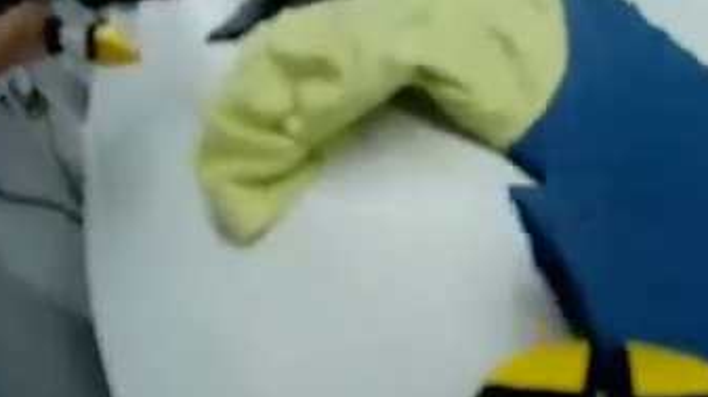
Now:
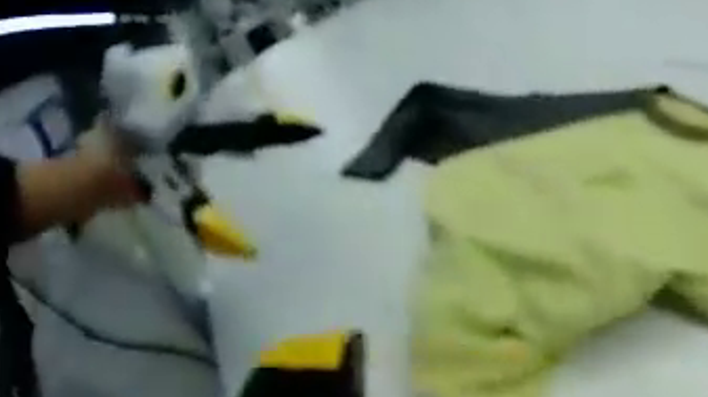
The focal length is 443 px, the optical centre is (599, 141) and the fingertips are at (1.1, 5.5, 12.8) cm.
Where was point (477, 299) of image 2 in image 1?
[251, 91]
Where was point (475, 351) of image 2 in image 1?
[244, 142]
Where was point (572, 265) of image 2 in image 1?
[339, 62]
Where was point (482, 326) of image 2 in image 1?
[253, 118]
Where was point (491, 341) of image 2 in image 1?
[259, 133]
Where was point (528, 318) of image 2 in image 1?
[294, 113]
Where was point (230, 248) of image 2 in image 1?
[116, 57]
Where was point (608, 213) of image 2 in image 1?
[401, 37]
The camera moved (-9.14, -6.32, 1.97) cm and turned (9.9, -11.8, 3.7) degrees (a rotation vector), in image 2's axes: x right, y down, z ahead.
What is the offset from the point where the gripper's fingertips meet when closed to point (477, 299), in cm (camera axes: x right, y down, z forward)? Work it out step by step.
In image 1: (251, 91)
Lens distortion: too large to triangulate
Depth by eye ≈ 21.9 cm
Right of the camera ≈ -6.5 cm
Down from the camera ≈ 8.4 cm
Offset = (right, down, depth) - fingertips = (-6.5, 8.4, 21.9) - (1.1, 5.5, 12.8) = (-7.6, 2.9, 9.1) cm
Between the fingers? no
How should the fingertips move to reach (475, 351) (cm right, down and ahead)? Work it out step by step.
In image 1: (244, 142)
Lens distortion: too large to triangulate
Depth by eye ≈ 20.7 cm
Right of the camera ≈ -6.5 cm
Down from the camera ≈ 11.0 cm
Offset = (right, down, depth) - fingertips = (-6.5, 11.0, 20.7) - (1.1, 5.5, 12.8) = (-7.6, 5.5, 7.9) cm
Between the fingers? no
